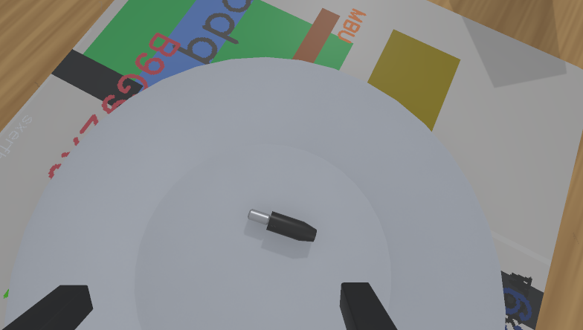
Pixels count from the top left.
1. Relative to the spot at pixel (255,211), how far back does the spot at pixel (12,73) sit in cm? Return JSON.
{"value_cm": 2.0}
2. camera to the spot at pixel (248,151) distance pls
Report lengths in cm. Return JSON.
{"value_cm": 13.7}
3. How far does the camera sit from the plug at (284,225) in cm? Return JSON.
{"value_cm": 12.0}
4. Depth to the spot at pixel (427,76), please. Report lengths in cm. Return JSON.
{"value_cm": 16.1}
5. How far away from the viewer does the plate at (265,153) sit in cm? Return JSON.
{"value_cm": 13.7}
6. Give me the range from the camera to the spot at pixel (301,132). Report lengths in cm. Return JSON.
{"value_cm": 13.8}
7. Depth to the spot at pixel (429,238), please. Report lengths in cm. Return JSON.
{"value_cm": 12.7}
